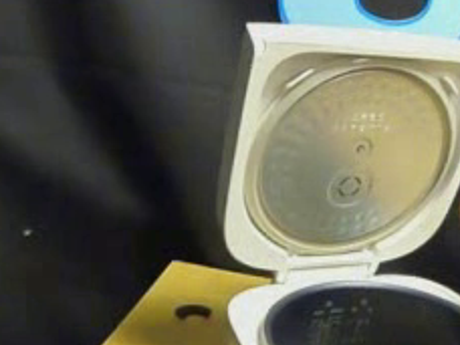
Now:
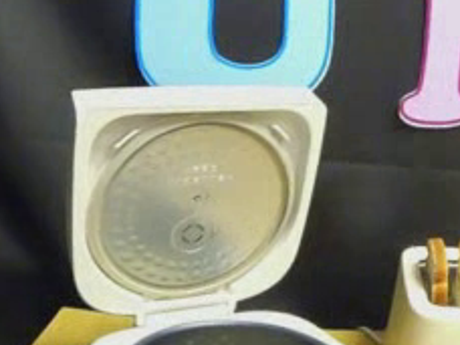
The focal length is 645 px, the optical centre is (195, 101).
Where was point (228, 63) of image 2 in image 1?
[373, 17]
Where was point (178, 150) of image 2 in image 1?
[348, 94]
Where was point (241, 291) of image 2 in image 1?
[385, 252]
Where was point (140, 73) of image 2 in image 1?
[282, 23]
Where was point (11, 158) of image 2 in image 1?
[138, 100]
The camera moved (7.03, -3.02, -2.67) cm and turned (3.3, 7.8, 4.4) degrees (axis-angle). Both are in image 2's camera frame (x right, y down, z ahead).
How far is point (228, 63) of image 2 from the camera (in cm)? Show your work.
Match in image 1: (373, 17)
Lens distortion: too large to triangulate
Depth by eye ≈ 91.1 cm
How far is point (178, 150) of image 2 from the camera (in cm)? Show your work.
Match in image 1: (348, 94)
Lens distortion: too large to triangulate
Depth by eye ≈ 56.0 cm
